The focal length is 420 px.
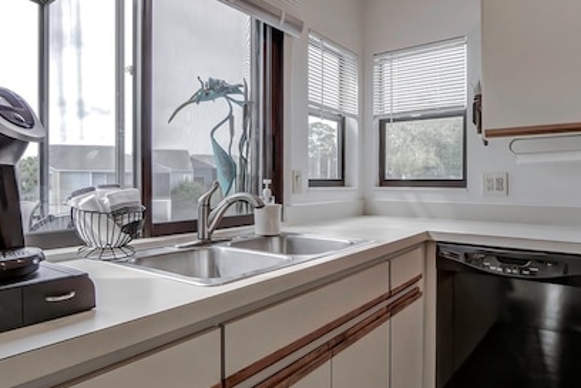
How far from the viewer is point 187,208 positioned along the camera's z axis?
5.60 ft

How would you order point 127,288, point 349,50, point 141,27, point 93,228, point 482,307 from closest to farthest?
point 127,288 → point 93,228 → point 141,27 → point 482,307 → point 349,50

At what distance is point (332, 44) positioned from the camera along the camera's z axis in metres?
2.49

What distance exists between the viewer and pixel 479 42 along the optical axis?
2.37 metres

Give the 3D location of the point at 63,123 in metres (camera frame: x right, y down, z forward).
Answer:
(-0.77, -0.24, 1.38)

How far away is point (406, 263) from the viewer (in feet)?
5.78

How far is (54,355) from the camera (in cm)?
59

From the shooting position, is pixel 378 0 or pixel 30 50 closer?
pixel 30 50

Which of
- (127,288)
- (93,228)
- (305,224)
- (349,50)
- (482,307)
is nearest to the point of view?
(127,288)

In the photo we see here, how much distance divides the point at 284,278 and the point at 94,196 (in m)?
0.60

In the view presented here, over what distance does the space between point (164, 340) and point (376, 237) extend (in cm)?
111

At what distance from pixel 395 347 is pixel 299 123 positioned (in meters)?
1.20

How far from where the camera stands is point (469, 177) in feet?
8.05

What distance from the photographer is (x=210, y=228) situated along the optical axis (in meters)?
1.54

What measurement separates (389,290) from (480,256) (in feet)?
1.55

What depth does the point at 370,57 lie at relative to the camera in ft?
9.17

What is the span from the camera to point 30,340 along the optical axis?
60 cm

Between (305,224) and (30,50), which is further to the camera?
(305,224)

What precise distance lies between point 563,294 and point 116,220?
1.63 m

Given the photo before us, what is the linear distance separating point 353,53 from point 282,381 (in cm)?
221

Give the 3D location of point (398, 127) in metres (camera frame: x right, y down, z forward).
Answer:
(0.71, -0.44, 2.77)

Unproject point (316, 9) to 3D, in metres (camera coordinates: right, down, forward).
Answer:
(0.15, -1.04, 2.33)

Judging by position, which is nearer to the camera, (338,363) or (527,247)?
(338,363)
